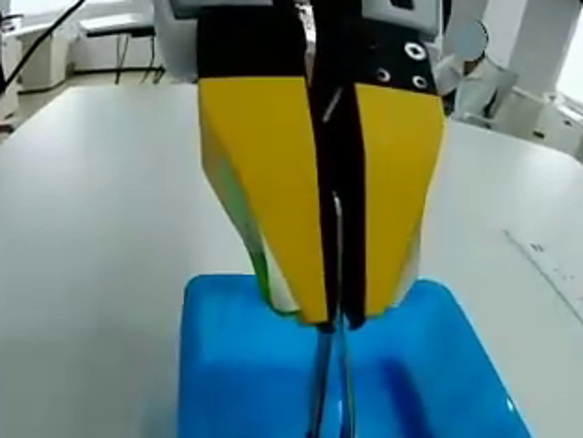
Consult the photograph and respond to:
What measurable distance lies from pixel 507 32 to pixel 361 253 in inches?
171.50

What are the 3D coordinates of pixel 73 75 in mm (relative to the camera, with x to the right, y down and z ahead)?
(-2539, -1756, 3879)

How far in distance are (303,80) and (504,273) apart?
11.42 inches

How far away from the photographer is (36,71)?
10.668ft

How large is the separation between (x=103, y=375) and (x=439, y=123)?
7.06 inches

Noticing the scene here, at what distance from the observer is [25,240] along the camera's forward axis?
0.810 feet

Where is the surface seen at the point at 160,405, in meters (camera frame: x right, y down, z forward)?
(-0.062, 0.082, 0.159)

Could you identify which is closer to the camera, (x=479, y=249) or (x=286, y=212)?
(x=286, y=212)

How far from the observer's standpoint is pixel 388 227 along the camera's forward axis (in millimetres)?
73

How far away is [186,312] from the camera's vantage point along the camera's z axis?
14.7 cm

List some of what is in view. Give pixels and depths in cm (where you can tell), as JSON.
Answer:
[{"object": "container", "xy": [426, 388], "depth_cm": 17.1}, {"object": "tweezers", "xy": [320, 388]}]

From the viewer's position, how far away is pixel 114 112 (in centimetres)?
50.8

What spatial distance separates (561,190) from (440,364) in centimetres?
55.5

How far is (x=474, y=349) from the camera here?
0.482ft

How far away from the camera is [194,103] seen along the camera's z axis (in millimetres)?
567

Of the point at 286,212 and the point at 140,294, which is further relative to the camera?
the point at 140,294

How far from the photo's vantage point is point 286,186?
2.80 inches

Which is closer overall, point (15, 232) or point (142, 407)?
point (142, 407)
